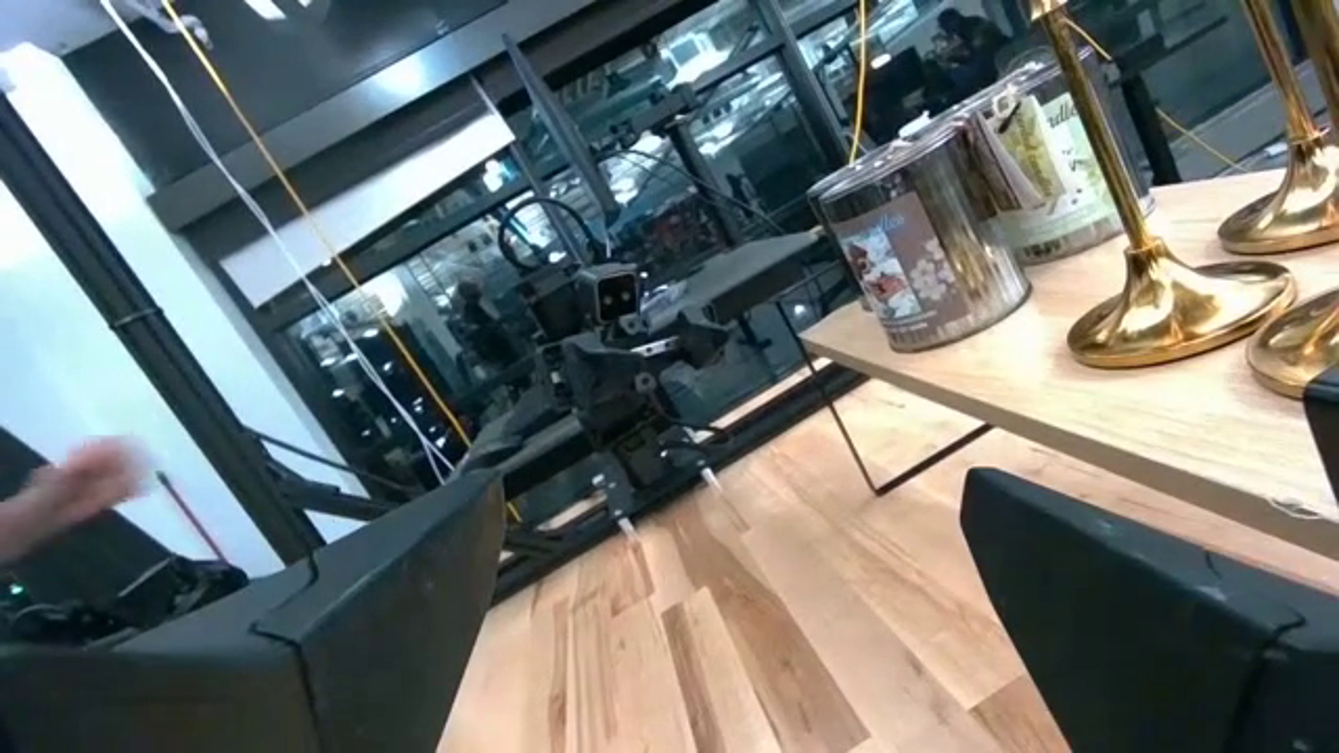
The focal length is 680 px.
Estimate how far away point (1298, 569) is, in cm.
29.9
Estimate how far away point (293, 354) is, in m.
3.85
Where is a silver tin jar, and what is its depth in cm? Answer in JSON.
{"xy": [909, 216], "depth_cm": 32.0}
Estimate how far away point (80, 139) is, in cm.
343.2
